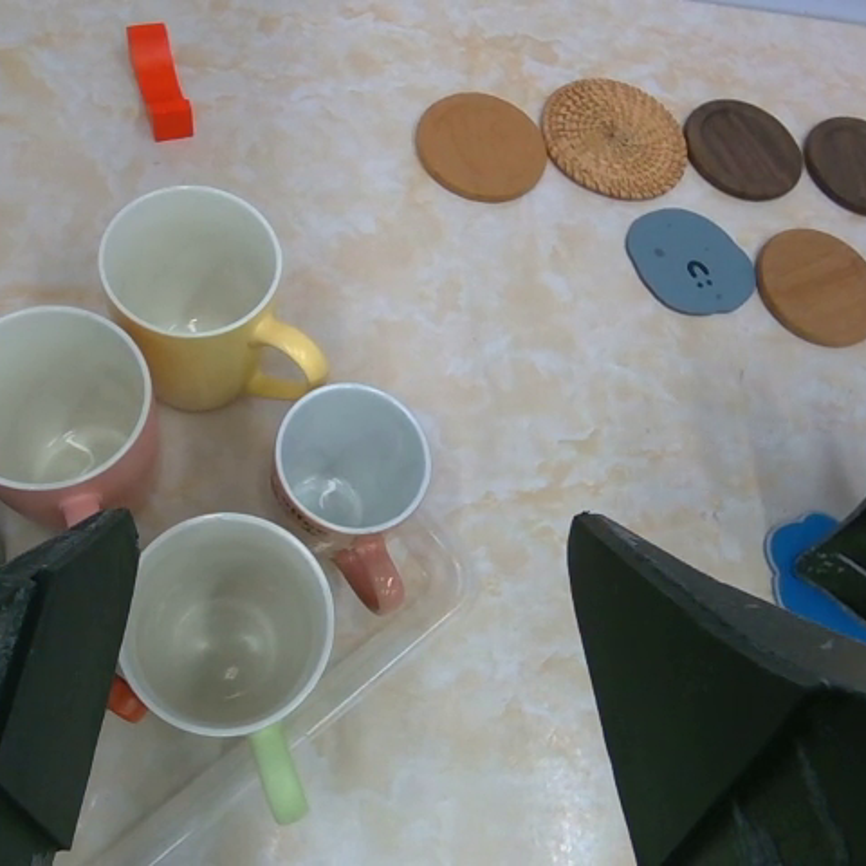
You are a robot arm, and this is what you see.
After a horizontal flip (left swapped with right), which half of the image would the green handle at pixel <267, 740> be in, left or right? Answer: right
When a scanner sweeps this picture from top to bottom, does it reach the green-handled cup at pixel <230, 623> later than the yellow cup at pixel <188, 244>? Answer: yes
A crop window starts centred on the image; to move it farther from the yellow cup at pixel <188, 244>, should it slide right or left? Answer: right
